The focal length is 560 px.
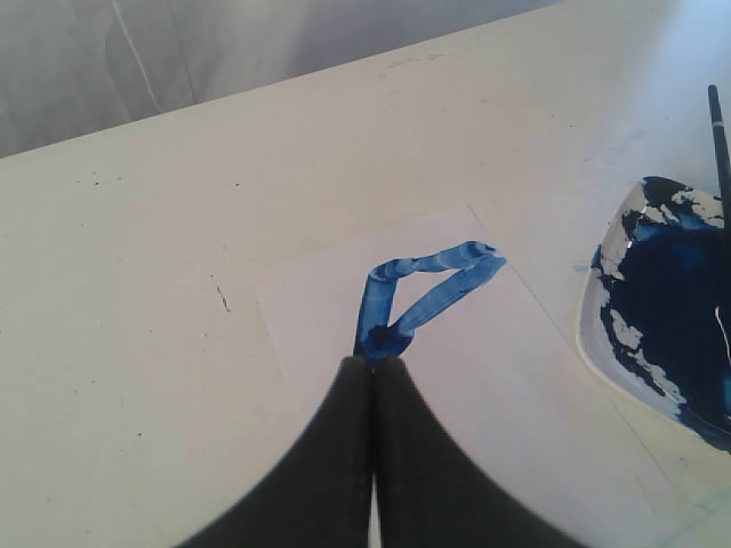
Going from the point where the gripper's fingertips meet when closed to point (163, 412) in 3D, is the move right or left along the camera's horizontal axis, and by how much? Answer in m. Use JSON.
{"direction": "left", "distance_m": 0.144}

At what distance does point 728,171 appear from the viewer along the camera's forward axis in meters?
0.517

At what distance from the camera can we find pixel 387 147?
597 millimetres

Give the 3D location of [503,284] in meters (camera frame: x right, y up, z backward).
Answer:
(0.119, -0.031, -0.479)

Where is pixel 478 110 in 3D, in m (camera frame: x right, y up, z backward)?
(0.131, 0.158, -0.643)

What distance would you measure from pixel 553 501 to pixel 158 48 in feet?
2.167

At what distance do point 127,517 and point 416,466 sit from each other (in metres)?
0.352

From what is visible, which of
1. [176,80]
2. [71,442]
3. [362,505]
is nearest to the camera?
[362,505]

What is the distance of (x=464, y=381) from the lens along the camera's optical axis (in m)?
0.419

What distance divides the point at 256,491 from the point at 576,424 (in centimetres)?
38.1

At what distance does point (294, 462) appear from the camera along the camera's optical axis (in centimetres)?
7.7

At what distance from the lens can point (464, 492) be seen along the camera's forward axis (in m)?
0.070

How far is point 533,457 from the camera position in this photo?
387 mm

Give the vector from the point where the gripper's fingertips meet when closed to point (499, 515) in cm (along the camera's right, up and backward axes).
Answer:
(1.4, 0.1, 5.5)

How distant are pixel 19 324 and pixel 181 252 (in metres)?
0.134

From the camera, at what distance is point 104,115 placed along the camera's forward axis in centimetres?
73.1

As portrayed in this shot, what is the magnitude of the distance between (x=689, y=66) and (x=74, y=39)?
0.731 meters

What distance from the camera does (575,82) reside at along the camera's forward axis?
0.679 meters

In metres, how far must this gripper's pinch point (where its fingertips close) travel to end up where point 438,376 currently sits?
0.314

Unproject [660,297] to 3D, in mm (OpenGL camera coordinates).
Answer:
(242, -40, -462)

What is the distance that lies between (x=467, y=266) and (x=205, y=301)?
0.226 metres

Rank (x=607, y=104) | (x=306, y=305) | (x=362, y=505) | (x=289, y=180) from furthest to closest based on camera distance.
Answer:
(x=607, y=104) → (x=289, y=180) → (x=306, y=305) → (x=362, y=505)

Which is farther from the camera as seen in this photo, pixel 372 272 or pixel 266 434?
pixel 372 272

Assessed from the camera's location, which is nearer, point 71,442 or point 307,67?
point 71,442

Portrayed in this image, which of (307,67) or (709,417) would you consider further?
(307,67)

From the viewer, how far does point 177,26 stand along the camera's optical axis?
0.705m

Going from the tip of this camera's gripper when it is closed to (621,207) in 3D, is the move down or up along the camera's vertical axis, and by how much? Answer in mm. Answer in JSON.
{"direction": "up", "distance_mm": 69}
